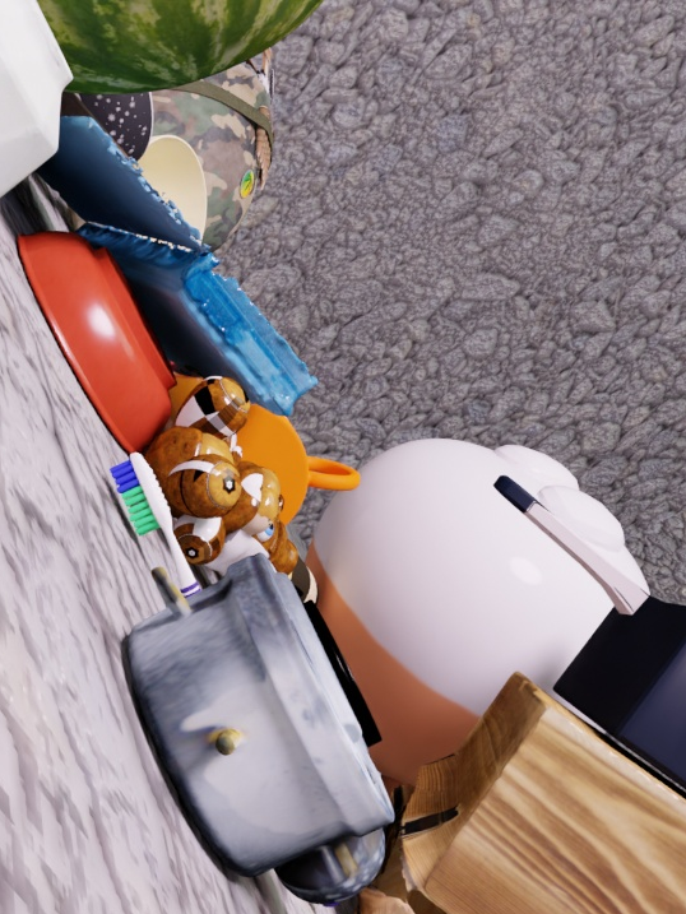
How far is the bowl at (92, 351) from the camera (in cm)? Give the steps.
Opposite edges: (34, 233), (144, 449)
Actual size: about 11.9 cm
Apparent size = sqrt((144 - 34)^2 + (449 - 233)^2) = 242 px
Focal length: about 1170 px
Distance = focal length * actual size / apparent size = 1170 * 11.9 / 242 = 57.5 cm
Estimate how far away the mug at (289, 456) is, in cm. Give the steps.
Opposite edges: (250, 406), (358, 486)
Actual size: about 7.7 cm
Apparent size = sqrt((358 - 250)^2 + (486 - 406)^2) = 134 px
Distance = focal length * actual size / apparent size = 1170 * 7.7 / 134 = 67.2 cm
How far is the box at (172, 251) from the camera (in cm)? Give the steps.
Opposite edges: (59, 132), (289, 414)
Actual size: about 19.8 cm
Apparent size = sqrt((289 - 59)^2 + (414 - 132)^2) = 364 px
Distance = focal length * actual size / apparent size = 1170 * 19.8 / 364 = 63.6 cm
